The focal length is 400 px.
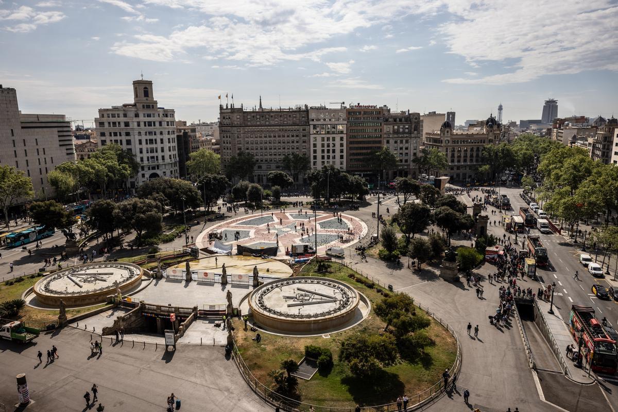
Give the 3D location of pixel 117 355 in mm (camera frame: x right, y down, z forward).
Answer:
(-16599, 12935, 34500)

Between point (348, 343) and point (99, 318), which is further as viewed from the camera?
point (99, 318)

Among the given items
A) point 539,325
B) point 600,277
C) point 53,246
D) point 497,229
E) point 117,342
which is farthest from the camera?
point 497,229

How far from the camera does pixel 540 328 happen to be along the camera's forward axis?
43188 mm

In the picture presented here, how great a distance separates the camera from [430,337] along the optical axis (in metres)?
38.1

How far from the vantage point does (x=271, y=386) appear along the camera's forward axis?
98.9ft

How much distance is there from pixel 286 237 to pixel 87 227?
35.4 metres

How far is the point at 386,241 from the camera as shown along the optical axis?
6212cm

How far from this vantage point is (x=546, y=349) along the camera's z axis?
126 ft

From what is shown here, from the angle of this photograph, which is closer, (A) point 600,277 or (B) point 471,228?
(A) point 600,277

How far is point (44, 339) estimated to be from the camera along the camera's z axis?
3688cm

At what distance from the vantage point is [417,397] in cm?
2972

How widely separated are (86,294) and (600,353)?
5008cm

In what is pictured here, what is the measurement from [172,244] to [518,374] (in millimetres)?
55551

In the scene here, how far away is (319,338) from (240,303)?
11.0 meters

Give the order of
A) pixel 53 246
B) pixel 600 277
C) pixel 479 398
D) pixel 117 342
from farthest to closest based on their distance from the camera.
pixel 53 246
pixel 600 277
pixel 117 342
pixel 479 398

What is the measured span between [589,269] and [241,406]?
5259cm

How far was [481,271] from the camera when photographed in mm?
56688

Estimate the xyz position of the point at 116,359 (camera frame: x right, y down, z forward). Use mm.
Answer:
(-16400, 13072, 33812)

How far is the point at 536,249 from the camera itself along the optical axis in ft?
193

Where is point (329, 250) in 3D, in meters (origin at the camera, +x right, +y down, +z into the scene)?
(3.27, 7.17, 63.97)

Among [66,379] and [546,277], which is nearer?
[66,379]

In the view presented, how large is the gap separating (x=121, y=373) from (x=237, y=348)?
9241 millimetres
